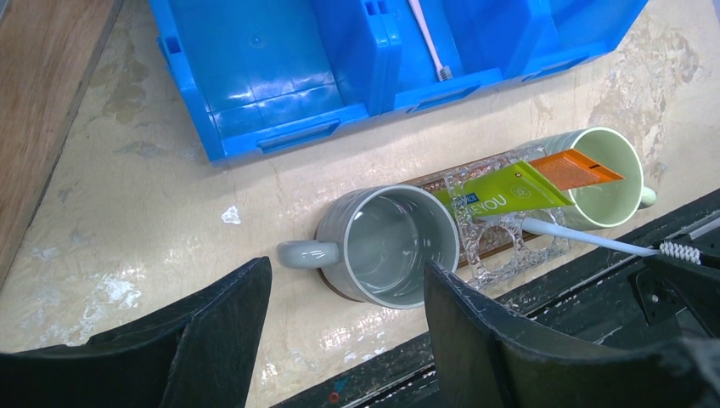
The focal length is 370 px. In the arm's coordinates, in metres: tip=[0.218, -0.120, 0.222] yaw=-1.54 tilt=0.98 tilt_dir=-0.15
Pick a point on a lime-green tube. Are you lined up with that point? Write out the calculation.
Lime-green tube: pixel (514, 189)
Spot straight below the gripper: (310, 259)
Error right in the image ~ 0.129 m
Error up in the image ~ 0.048 m
Image right, in the arm's axes = (cos(yaw), sin(yaw)) = (cos(-1.54), sin(-1.54)) = (0.031, -1.000)
Image up, in the arm's axes = (-sin(yaw), cos(yaw)) = (1.000, 0.031)
Move = error right * image right + error up * image up = 0.129 * (0.031, -1.000) + 0.048 * (1.000, 0.031) = (0.052, -0.128) m
New position = tip + move = (0.218, -0.120) + (0.052, -0.128) = (0.270, -0.248) m
Length of the move = sqrt(0.052**2 + (-0.128)**2) = 0.138 m
Lined up (within 0.02 m)? 0.138 >= 0.02, so no
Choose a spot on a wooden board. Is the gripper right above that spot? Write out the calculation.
Wooden board: pixel (53, 31)
Spot straight below the gripper: (310, 259)
Error right in the image ~ -0.205 m
Error up in the image ~ 0.183 m
Image right, in the arm's axes = (cos(yaw), sin(yaw)) = (cos(-1.54), sin(-1.54)) = (0.031, -1.000)
Image up, in the arm's axes = (-sin(yaw), cos(yaw)) = (1.000, 0.031)
Move = error right * image right + error up * image up = -0.205 * (0.031, -1.000) + 0.183 * (1.000, 0.031) = (0.177, 0.211) m
New position = tip + move = (0.218, -0.120) + (0.177, 0.211) = (0.395, 0.091) m
Length of the move = sqrt(0.177**2 + 0.211**2) = 0.275 m
Lined up (within 0.02 m)? 0.275 >= 0.02, so no
